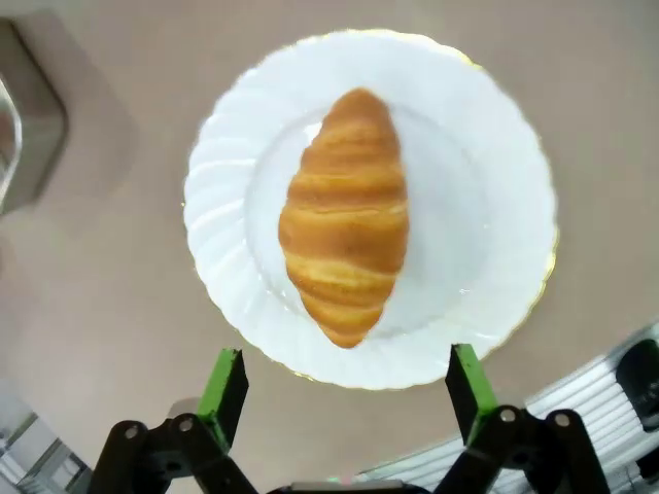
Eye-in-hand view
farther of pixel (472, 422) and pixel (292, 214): Pixel (292, 214).
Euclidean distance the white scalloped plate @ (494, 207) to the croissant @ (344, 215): 3 inches.
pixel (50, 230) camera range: 10 inches.
